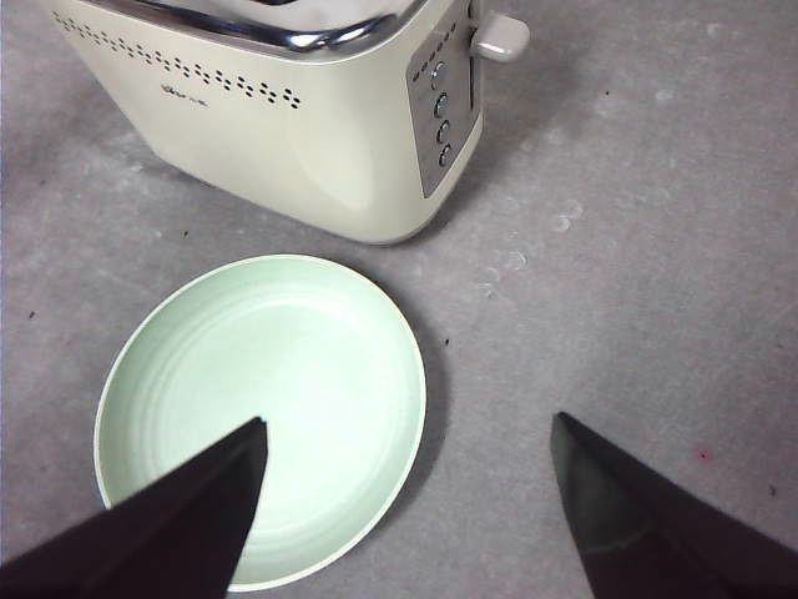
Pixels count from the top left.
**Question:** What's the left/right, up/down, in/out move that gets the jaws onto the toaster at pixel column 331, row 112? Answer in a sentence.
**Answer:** You'd move 3.8 cm left, 5.7 cm up and 18.3 cm forward.

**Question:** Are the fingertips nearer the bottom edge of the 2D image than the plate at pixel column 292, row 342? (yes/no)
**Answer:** Yes.

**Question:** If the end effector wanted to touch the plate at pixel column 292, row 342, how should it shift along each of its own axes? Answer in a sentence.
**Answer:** Measured from the fingertips in the tool frame, the plate at pixel column 292, row 342 lies 7.8 cm left, 9.1 cm down and 23.3 cm forward.

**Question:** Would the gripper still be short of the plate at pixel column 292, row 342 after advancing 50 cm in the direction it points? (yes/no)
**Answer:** No

